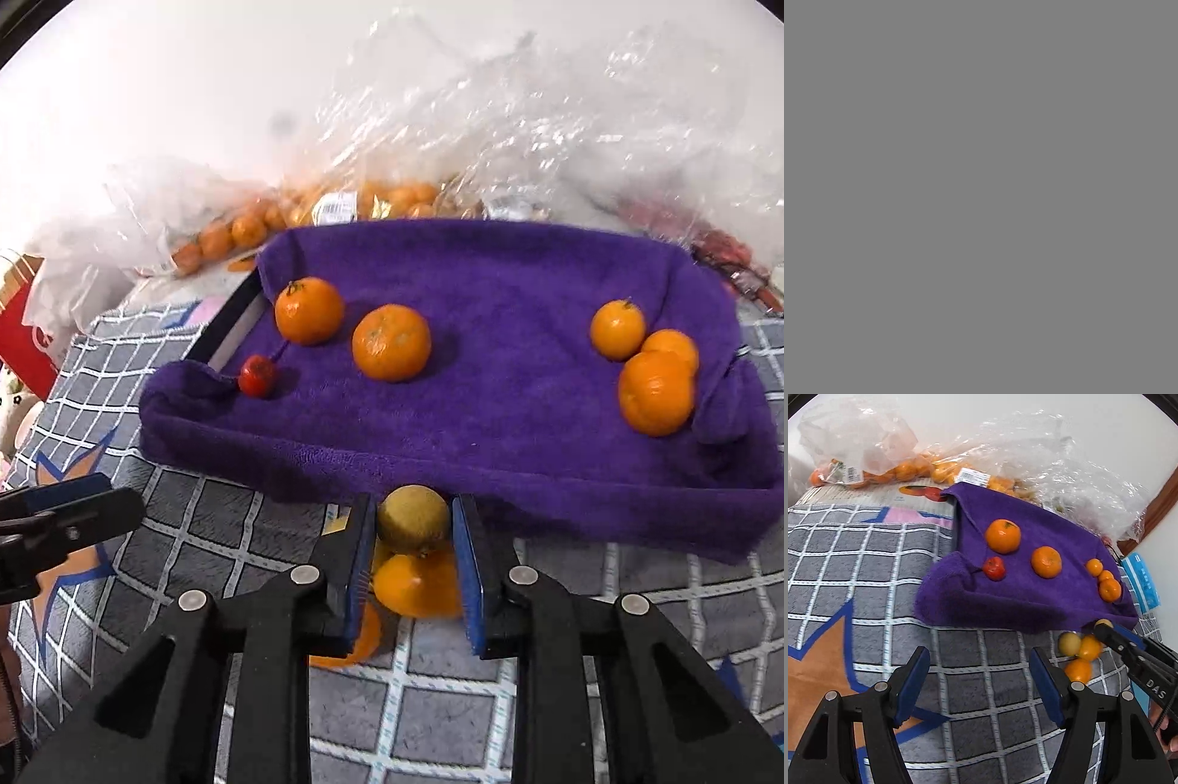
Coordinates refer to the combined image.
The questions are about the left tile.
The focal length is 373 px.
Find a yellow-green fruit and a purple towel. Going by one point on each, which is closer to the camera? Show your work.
Yellow-green fruit: pixel (412, 517), depth: about 11.3 cm
Purple towel: pixel (498, 374), depth: about 19.7 cm
Comparison: 11.3 < 19.7
Closer: yellow-green fruit
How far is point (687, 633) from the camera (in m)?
0.10
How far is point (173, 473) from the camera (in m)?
0.19
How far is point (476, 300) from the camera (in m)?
0.24
